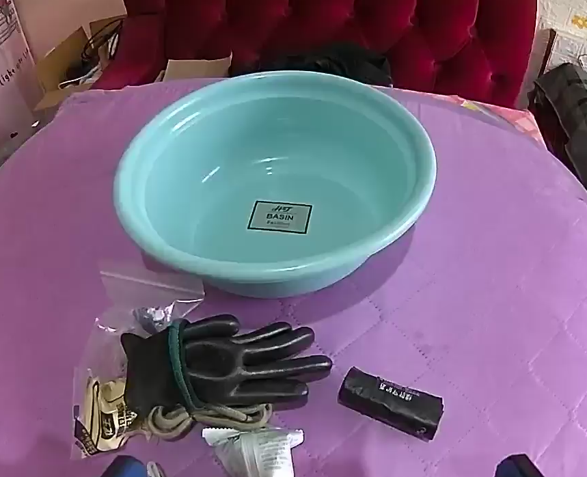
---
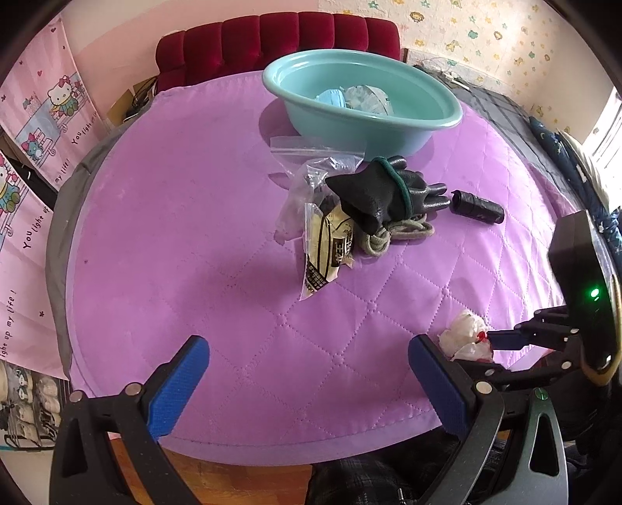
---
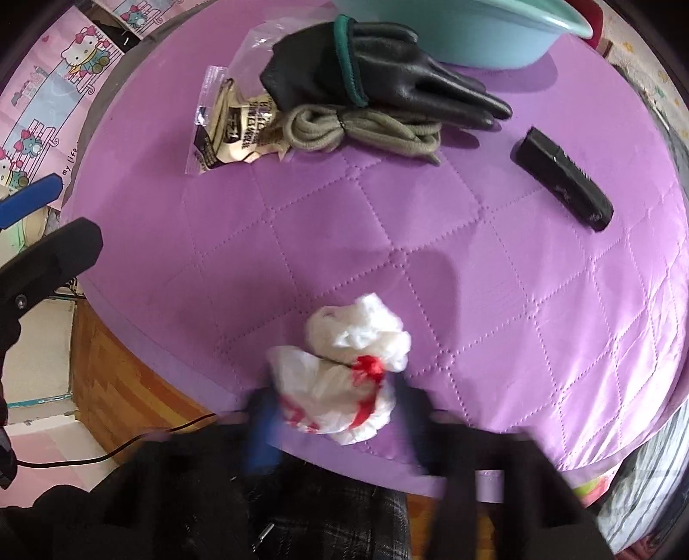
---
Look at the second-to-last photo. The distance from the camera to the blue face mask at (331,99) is 272 mm.
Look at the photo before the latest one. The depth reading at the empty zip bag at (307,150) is 229 mm.
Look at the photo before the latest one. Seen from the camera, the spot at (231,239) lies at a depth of 236 mm.
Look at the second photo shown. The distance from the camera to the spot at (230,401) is 176 mm.
